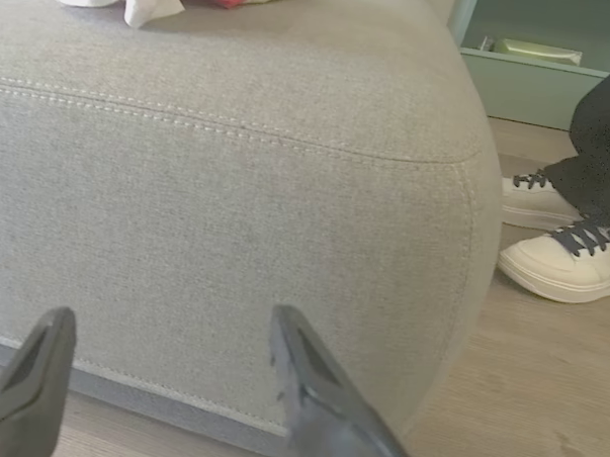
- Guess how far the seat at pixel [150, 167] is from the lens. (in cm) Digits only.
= 30.0
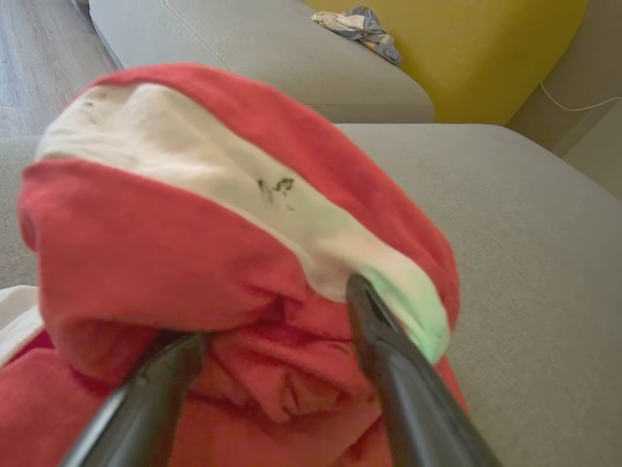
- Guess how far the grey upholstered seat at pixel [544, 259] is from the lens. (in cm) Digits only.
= 35.4
